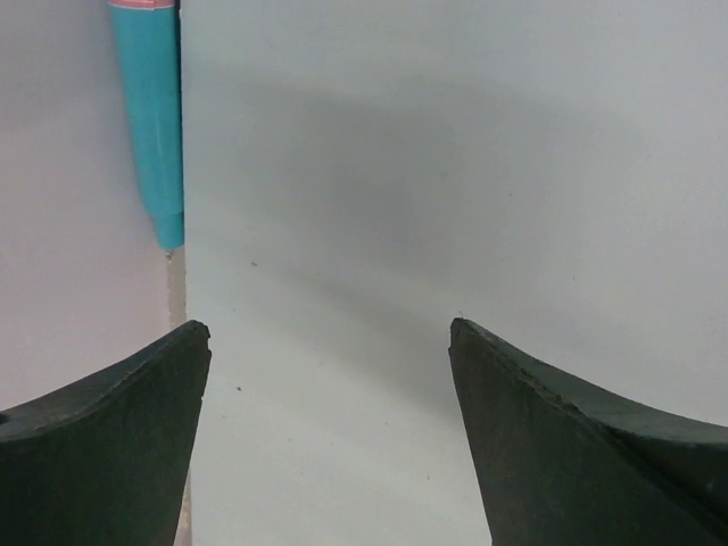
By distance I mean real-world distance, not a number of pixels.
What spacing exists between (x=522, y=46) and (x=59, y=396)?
0.202 metres

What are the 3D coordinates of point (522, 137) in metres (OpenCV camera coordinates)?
(0.068, -0.058, 0.215)

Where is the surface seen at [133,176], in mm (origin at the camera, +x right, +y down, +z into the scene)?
(-158, -66, 323)

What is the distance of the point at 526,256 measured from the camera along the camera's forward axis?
9.29 inches

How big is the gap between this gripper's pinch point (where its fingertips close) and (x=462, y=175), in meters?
0.120

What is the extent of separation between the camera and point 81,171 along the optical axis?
286mm

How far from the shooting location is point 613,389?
0.243 m

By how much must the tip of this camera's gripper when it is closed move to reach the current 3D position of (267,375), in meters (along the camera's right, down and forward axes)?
(-0.061, 0.059, 0.212)

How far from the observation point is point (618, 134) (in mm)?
199

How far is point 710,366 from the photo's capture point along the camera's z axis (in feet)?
0.718

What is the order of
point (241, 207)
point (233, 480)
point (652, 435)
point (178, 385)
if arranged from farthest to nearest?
point (233, 480), point (241, 207), point (178, 385), point (652, 435)

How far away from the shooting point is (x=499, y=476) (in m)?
0.108

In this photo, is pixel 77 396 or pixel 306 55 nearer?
pixel 77 396

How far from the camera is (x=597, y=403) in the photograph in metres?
0.086

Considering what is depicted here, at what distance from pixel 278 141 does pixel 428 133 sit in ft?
0.291

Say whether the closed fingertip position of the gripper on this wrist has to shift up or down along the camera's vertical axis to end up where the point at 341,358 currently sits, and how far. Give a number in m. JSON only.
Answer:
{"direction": "down", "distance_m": 0.038}

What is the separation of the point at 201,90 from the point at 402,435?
24.9 cm

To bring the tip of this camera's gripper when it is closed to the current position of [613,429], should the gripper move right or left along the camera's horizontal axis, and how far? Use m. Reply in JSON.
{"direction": "right", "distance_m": 0.045}

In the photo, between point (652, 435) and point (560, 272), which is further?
point (560, 272)

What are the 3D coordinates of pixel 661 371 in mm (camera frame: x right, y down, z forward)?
(134, 45, 229)

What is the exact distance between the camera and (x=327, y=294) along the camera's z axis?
0.991 feet

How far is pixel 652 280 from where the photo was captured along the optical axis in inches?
8.47

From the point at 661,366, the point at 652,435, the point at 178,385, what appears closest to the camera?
the point at 652,435

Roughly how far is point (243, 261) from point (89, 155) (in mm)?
115

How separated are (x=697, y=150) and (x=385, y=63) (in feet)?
0.432

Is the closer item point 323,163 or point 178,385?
point 178,385

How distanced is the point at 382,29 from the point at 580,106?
0.092 metres
